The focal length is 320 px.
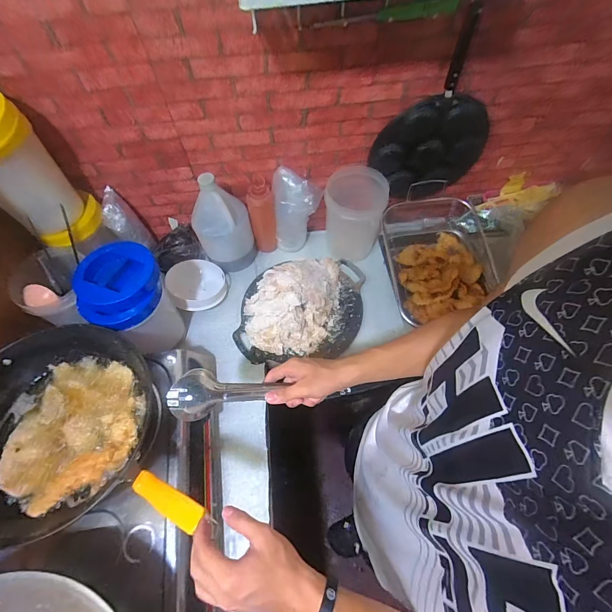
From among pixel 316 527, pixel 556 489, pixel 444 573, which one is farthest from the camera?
pixel 316 527

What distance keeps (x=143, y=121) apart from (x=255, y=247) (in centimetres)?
40.0

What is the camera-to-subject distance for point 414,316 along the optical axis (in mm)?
850

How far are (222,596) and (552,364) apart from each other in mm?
372

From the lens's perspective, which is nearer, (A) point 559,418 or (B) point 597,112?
(A) point 559,418

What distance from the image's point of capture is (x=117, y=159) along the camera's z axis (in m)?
0.77

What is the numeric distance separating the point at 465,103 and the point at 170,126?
640 millimetres

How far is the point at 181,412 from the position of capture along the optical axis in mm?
441

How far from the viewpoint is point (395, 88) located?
671 millimetres

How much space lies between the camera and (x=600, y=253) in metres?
0.21

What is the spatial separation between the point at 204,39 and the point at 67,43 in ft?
0.78

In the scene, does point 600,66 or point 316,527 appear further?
point 316,527

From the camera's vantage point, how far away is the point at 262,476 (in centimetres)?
70.0

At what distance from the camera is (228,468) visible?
714 millimetres

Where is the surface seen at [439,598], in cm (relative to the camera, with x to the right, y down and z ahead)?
(12.5, 27.4, 30.1)

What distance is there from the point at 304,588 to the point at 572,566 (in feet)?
0.85

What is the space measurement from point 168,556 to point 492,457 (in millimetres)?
566

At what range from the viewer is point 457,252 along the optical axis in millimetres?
876

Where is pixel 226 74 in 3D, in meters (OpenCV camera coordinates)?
(-0.157, -0.460, 0.638)

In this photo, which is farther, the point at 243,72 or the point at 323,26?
the point at 243,72

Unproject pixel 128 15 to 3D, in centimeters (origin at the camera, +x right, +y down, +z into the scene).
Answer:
(-30.1, -49.3, 54.5)

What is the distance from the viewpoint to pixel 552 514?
19.4 centimetres

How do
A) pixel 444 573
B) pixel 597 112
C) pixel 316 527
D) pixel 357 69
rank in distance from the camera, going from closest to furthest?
pixel 444 573, pixel 357 69, pixel 597 112, pixel 316 527
